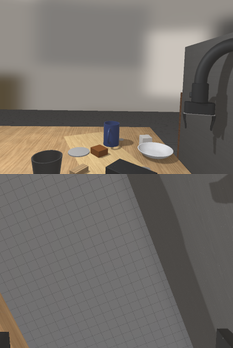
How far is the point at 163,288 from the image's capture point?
3.498 feet

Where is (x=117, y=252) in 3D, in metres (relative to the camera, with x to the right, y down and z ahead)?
(0.004, -0.030, 1.024)

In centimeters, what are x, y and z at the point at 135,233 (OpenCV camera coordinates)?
(6.5, -9.5, 100.9)

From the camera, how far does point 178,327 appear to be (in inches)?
43.63

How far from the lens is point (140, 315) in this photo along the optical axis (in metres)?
1.090

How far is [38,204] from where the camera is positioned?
0.970 m

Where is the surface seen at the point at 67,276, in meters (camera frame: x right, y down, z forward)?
(-0.174, 0.056, 1.041)

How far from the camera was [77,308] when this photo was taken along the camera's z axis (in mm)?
1074

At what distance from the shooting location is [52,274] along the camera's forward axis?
1036mm

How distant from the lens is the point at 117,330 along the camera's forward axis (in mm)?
1103

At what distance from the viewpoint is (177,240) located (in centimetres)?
49.8

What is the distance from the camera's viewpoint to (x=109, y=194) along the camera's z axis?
971 millimetres
